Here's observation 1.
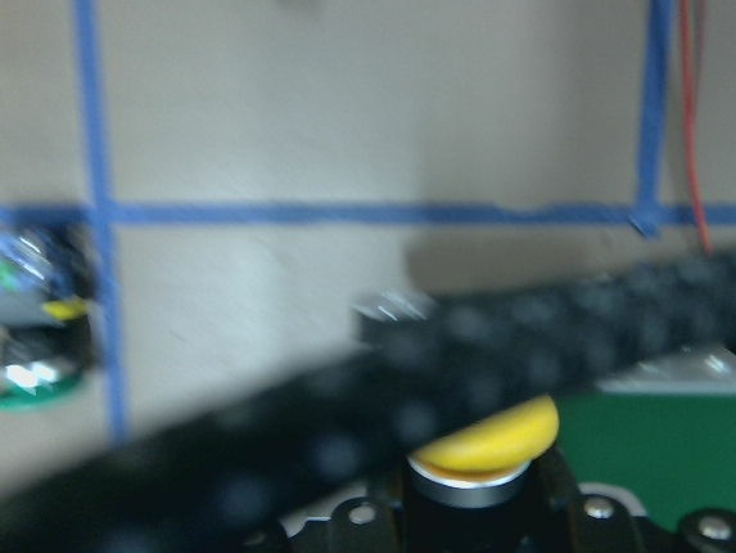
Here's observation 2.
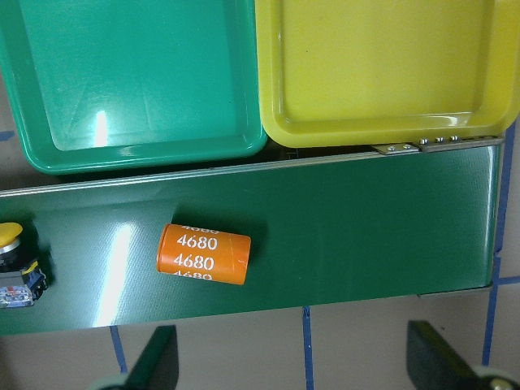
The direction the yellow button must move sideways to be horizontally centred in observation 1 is left.
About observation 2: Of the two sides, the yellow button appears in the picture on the left.
